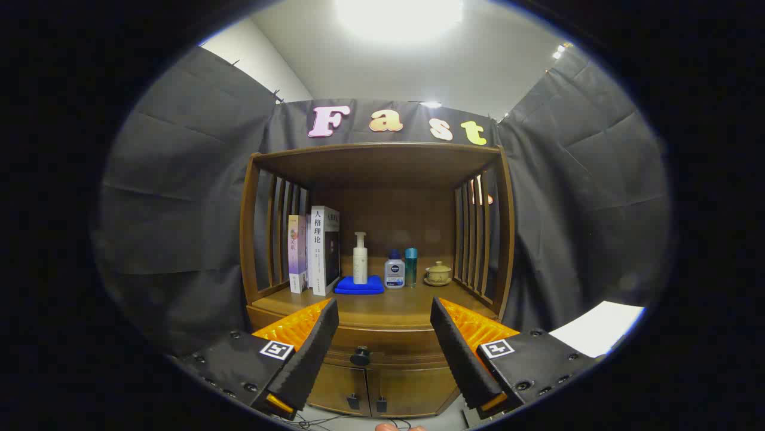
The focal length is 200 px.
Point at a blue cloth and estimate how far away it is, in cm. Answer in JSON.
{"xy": [346, 288], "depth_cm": 49.2}
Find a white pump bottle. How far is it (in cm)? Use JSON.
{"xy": [360, 252], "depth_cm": 55.7}
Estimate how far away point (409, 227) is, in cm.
66.3
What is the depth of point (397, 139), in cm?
126.4
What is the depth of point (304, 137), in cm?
118.6
